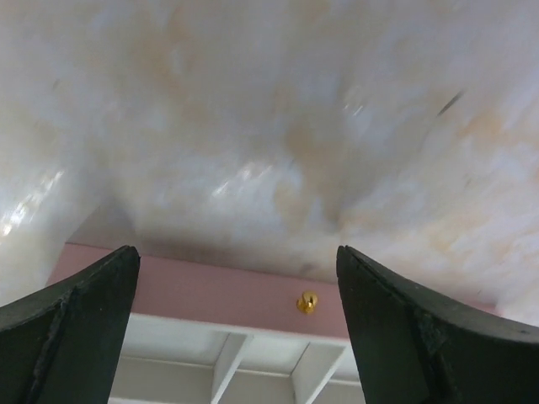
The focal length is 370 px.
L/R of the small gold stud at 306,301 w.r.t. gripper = right
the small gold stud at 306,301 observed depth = 6.6 inches
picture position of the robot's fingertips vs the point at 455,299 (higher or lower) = higher
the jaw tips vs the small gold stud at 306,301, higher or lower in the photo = higher
